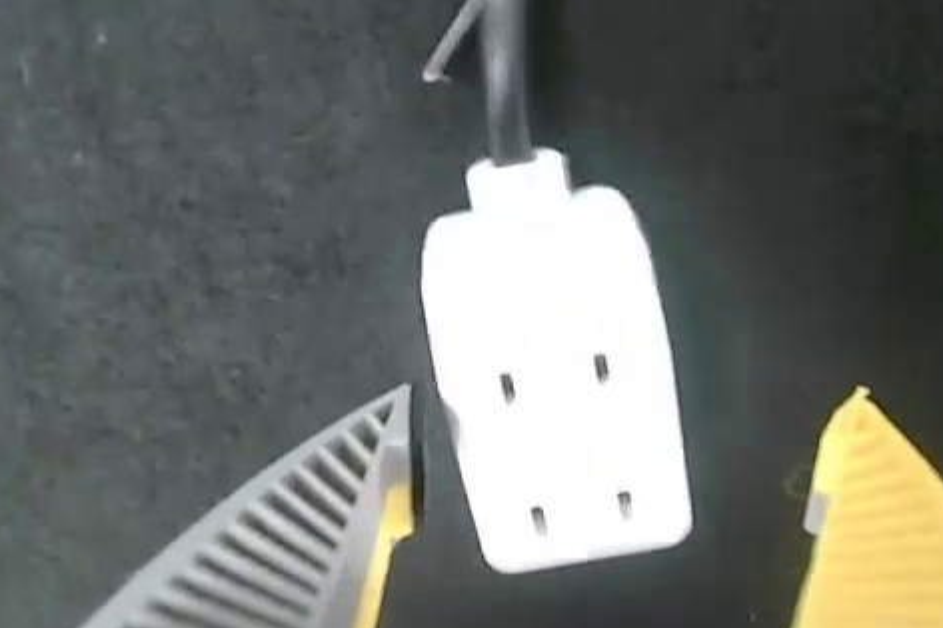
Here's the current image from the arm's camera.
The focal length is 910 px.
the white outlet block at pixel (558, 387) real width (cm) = 2.8
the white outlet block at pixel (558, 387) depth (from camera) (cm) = 10.8
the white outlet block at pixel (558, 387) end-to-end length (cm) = 5.0
